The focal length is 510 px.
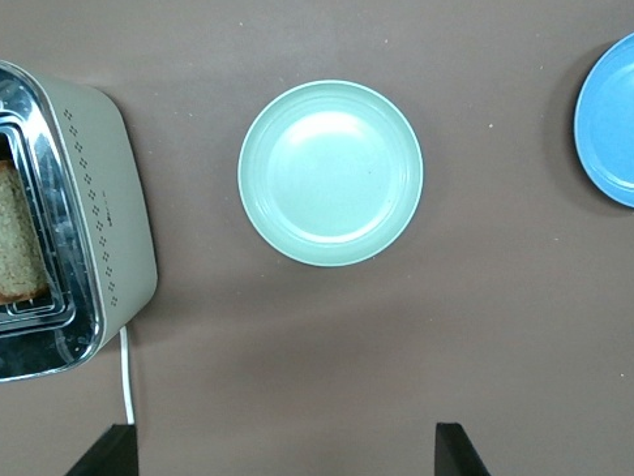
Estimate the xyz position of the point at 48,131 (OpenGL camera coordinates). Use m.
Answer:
(-0.201, 0.080, -0.378)

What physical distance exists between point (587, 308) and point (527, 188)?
166mm

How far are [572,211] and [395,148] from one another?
0.724 ft

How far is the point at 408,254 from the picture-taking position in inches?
22.96

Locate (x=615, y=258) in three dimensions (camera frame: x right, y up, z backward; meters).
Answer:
(0.352, -0.025, -0.590)

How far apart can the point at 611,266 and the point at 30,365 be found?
0.612m

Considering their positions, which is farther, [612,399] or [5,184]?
[612,399]

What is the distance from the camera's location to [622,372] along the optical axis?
2.018ft

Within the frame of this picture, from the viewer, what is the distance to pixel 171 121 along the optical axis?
0.550m

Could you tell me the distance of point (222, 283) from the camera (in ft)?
1.912

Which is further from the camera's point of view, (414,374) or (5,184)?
(414,374)

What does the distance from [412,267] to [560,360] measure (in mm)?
220

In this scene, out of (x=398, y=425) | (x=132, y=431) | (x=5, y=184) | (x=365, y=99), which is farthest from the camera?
(x=398, y=425)

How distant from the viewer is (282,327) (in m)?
0.594

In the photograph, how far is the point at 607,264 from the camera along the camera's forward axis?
591 millimetres

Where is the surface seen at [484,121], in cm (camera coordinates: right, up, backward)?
(18.6, 12.9, -56.0)

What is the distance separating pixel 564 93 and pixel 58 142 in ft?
1.668

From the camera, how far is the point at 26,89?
370 millimetres

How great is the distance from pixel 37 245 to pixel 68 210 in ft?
0.159

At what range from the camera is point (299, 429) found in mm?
617

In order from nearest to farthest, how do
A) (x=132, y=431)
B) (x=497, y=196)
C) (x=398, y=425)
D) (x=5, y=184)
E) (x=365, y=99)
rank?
(x=132, y=431) → (x=5, y=184) → (x=365, y=99) → (x=497, y=196) → (x=398, y=425)

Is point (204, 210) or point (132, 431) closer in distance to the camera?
point (132, 431)

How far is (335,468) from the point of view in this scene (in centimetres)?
62.7
